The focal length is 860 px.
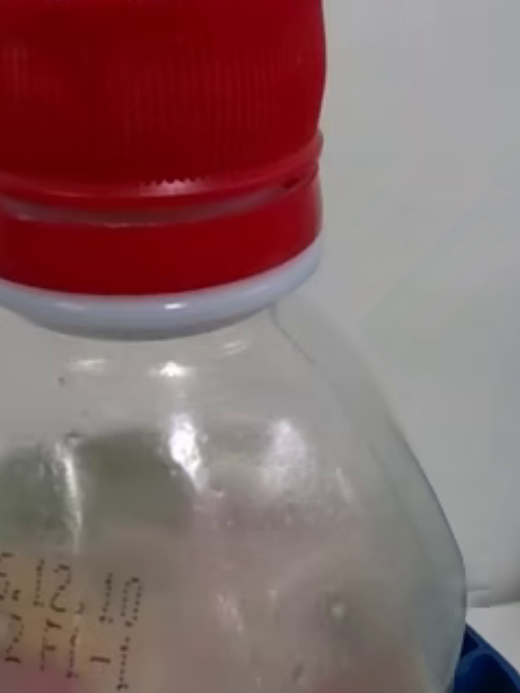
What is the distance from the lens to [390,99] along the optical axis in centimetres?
24.4

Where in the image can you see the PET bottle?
(160, 545)

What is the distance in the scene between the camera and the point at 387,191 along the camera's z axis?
26.1 cm

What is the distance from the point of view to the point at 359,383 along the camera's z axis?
292 mm

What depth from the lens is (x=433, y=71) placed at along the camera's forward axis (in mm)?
243

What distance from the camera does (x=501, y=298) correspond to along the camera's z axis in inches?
11.63

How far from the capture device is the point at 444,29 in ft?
0.78

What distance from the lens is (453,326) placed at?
29.6 cm

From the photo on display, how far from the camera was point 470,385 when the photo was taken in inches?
12.36
